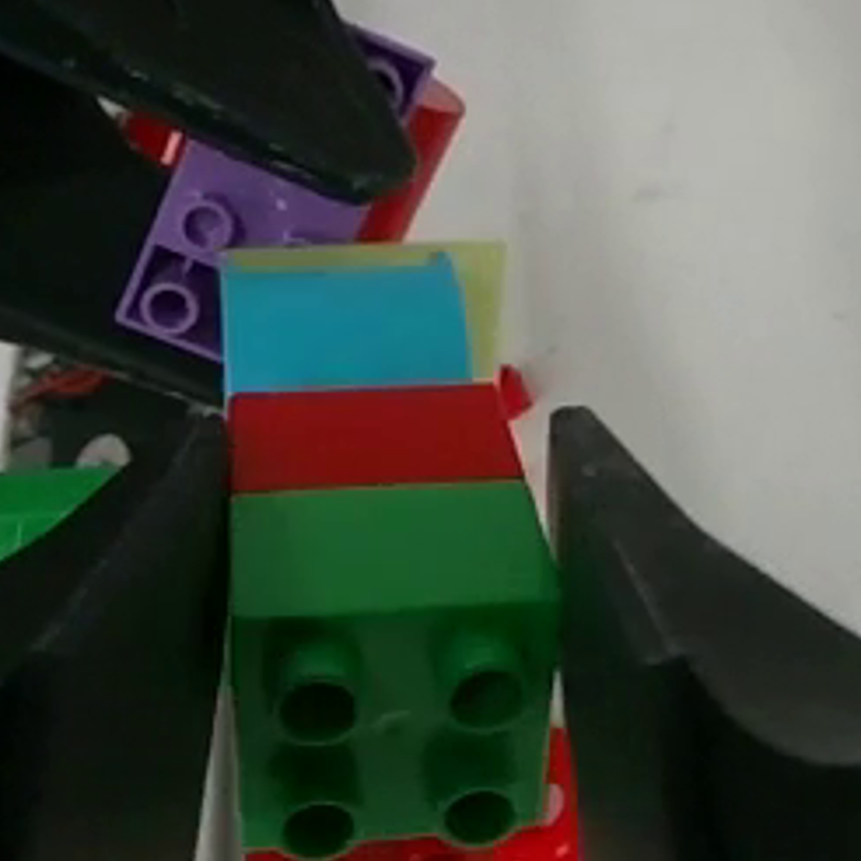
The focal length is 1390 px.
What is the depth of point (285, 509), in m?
0.14
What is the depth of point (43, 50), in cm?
19.0
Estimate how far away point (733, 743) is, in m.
0.06
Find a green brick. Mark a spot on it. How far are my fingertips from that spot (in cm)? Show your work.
Where the fingertips would meet: at (395, 441), depth ≈ 14.9 cm
Green brick: at (393, 610), depth ≈ 12.5 cm
Forward = object depth - fingertip depth = 12.5 - 14.9 = -2.4 cm
Right of the fingertips ≈ 0.1 cm
Down from the fingertips ≈ 1.2 cm
Straight-line distance = √(forward² + right² + down²) = √((-2.4)² + 0.1² + 1.2²) = 2.7 cm
